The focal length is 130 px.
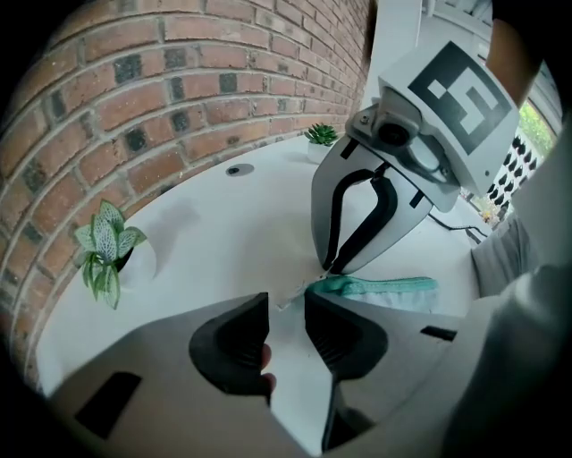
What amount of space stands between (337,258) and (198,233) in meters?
0.164

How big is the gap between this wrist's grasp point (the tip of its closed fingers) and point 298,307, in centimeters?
1.8

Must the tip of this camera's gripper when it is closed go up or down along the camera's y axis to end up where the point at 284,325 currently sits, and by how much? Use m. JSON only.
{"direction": "down", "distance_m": 0.029}

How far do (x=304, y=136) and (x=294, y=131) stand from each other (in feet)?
0.169

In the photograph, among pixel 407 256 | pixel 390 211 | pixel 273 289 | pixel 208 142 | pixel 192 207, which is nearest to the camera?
pixel 390 211

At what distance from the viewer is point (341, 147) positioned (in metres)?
0.092

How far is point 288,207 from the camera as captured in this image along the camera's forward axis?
19.3cm

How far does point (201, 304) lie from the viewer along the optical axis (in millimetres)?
104

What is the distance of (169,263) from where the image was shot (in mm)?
125

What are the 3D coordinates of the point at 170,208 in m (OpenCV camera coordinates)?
(-0.192, -0.031, 0.181)

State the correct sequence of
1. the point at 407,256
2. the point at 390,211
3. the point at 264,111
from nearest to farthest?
the point at 390,211 → the point at 407,256 → the point at 264,111

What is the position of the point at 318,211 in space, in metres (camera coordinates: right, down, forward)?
(0.027, -0.014, 0.113)

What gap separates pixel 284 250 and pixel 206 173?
0.793 feet

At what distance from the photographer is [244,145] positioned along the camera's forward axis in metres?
0.309

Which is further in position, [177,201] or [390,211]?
[177,201]

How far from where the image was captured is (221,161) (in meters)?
0.282

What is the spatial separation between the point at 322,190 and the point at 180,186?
27.1cm

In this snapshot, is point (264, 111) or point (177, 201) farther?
point (264, 111)

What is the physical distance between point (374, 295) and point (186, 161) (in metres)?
0.353

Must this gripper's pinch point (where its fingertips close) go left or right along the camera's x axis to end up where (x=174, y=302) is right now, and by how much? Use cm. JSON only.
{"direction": "left", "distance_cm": 11.8}

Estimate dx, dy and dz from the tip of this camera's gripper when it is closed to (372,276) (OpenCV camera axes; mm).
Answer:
(86, 0, 19)

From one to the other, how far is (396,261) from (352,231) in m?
0.070

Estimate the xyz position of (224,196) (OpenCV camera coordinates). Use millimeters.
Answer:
(-100, -51, 203)

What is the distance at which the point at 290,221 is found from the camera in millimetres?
175

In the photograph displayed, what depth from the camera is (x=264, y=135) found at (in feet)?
1.118

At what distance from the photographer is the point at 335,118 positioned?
2.037 feet

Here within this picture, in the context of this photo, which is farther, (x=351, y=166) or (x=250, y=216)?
(x=250, y=216)
